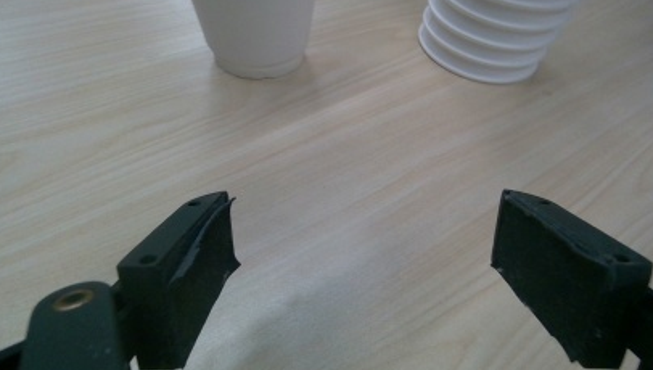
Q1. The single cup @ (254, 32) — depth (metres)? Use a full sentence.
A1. Along the camera's viewing axis, the single cup @ (254, 32) is 0.191 m out.

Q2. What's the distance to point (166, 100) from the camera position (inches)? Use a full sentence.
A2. Relative to the camera, point (166, 100) sits at a depth of 8.0 in.

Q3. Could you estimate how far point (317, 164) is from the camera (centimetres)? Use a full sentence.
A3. Relative to the camera, point (317, 164) sits at a depth of 18.3 cm.

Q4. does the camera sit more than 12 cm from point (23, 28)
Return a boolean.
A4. true

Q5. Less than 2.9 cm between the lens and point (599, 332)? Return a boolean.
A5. false

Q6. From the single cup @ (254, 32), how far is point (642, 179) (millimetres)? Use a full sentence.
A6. The straight-line distance between the single cup @ (254, 32) and point (642, 179) is 233 mm.

